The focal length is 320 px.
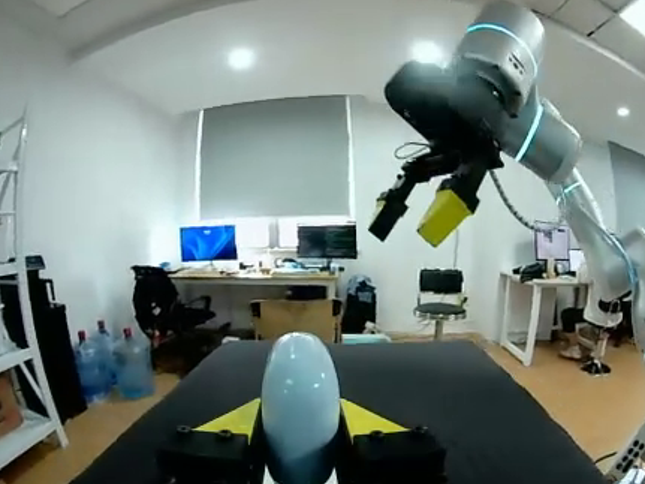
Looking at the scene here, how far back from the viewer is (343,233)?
2737 millimetres

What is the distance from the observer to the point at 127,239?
7.590ft

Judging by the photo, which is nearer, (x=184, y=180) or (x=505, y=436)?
(x=505, y=436)

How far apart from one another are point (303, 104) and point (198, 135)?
1130mm

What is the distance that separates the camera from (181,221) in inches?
118.33

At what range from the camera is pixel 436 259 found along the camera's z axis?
9.193 feet

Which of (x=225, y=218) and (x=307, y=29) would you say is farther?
(x=225, y=218)

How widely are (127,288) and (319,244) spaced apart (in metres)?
1.714

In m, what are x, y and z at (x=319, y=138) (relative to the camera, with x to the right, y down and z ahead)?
(-0.018, -0.996, 2.924)

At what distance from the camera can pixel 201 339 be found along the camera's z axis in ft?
7.149

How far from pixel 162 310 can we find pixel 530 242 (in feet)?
10.687

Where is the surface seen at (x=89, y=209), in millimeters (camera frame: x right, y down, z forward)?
(-1716, -307, 1874)

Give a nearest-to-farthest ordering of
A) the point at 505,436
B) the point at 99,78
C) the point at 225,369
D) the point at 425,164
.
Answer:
the point at 425,164
the point at 505,436
the point at 225,369
the point at 99,78

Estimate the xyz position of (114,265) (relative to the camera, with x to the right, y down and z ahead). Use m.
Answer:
(-1.668, 0.146, 2.141)

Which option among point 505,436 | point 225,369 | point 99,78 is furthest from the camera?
point 99,78

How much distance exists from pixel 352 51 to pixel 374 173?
3.759 feet

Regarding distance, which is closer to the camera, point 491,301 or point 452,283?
point 452,283

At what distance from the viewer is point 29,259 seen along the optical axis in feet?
4.008

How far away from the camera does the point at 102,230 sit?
2017mm

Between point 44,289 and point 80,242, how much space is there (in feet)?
1.915

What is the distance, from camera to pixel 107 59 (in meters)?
1.691

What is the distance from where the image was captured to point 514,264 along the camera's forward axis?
2607mm

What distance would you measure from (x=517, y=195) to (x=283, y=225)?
2.285m
